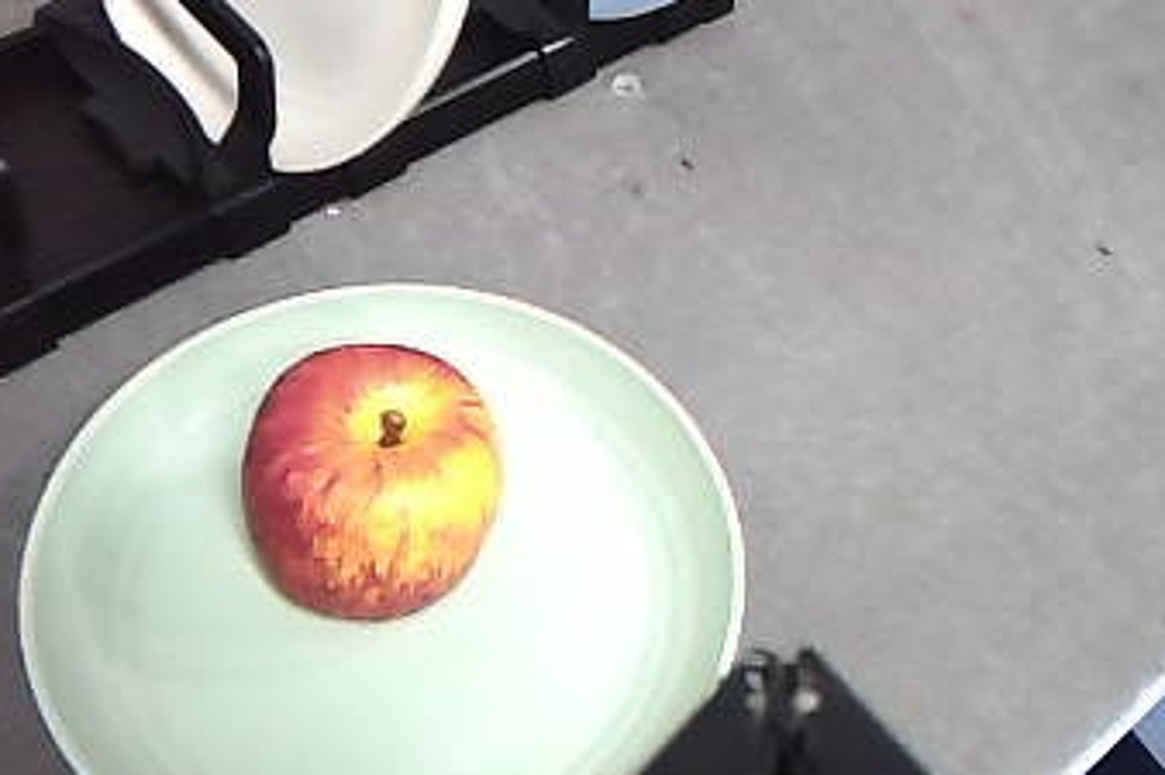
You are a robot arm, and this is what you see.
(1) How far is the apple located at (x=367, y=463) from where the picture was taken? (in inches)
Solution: 16.8
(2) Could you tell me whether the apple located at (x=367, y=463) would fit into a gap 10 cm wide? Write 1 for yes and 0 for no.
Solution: 1
